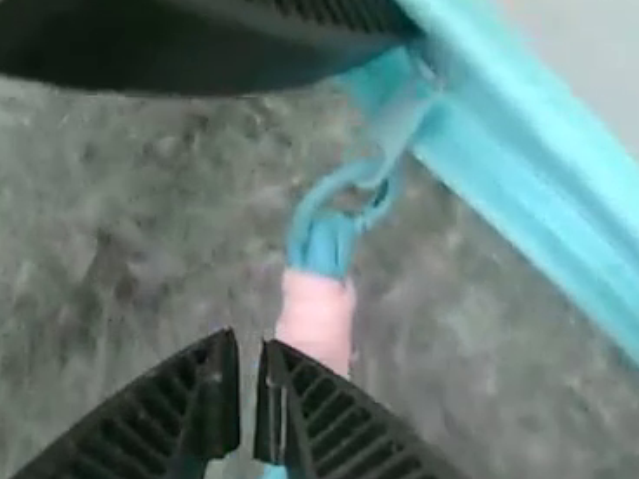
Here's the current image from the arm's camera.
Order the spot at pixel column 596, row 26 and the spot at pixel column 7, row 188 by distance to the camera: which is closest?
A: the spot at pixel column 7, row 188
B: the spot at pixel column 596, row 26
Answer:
A
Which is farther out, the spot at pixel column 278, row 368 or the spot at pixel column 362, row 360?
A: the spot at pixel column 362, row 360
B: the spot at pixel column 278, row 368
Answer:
A
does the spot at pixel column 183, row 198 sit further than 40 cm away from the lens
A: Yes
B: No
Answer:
B
